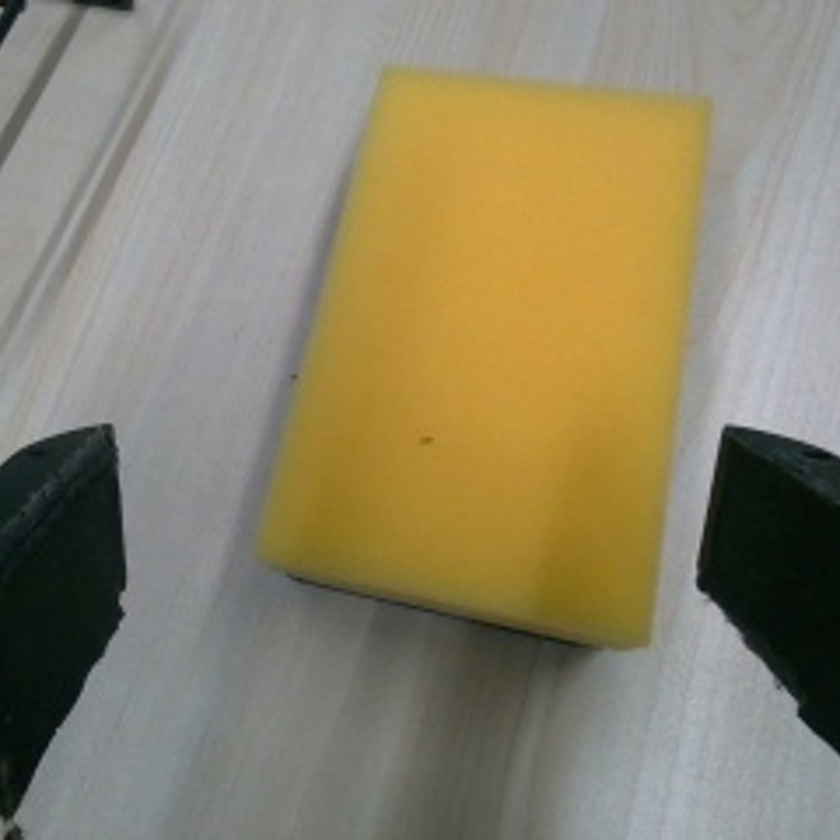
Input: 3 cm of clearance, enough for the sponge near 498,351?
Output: no
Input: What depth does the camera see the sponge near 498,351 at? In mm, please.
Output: 141 mm
